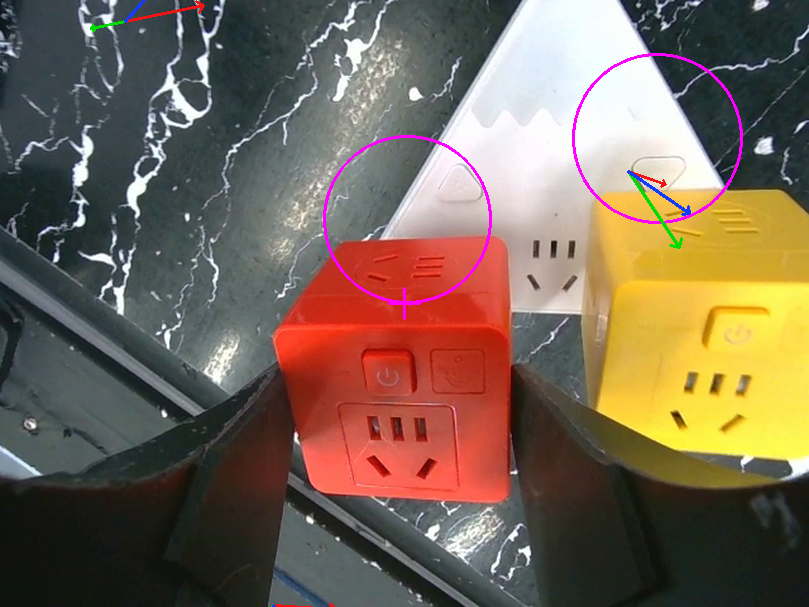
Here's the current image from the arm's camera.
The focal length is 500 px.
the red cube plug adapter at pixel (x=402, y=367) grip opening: 0.058 m
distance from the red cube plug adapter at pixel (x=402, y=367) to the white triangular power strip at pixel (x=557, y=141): 0.095 m
